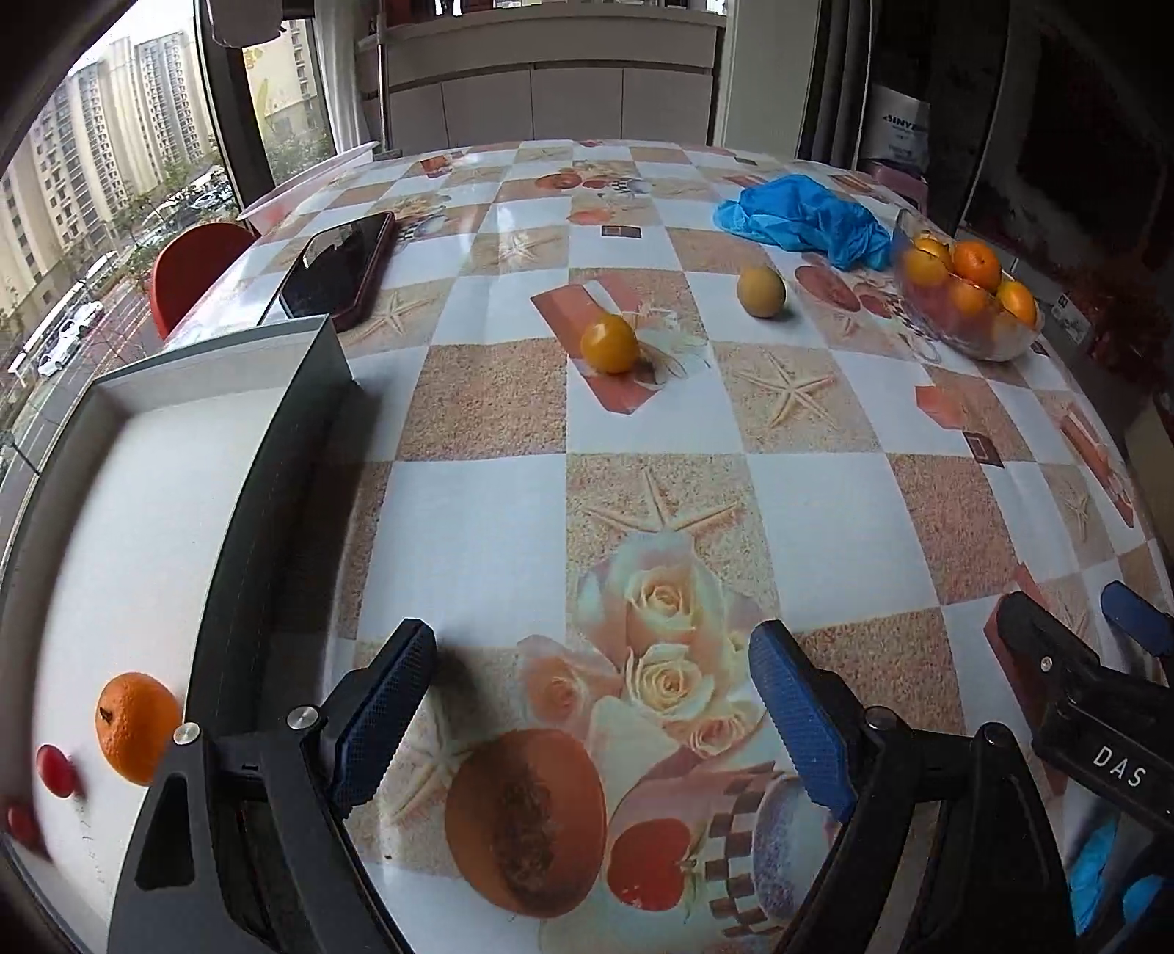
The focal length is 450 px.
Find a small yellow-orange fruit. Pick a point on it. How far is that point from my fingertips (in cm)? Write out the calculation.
Where the fingertips would meet: at (591, 620), depth ~ 13.1 cm
Small yellow-orange fruit: at (609, 343), depth ~ 16.3 cm
Ahead = object depth - fingertip depth = 16.3 - 13.1 = 3.2 cm
Right of the fingertips ~ 0.7 cm
Down from the fingertips ~ -9.5 cm
Total distance = sqrt(ahead**2 + right**2 + down**2) = sqrt(3.2**2 + 0.7**2 + (-9.5)**2) = 10.0 cm
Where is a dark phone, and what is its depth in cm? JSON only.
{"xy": [336, 268], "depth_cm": 22.9}
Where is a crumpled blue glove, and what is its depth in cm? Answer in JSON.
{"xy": [803, 216], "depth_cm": 23.7}
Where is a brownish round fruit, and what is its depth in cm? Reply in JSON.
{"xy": [761, 290], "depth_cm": 18.9}
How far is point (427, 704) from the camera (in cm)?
10.9
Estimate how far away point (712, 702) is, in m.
0.110
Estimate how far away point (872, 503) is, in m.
0.144
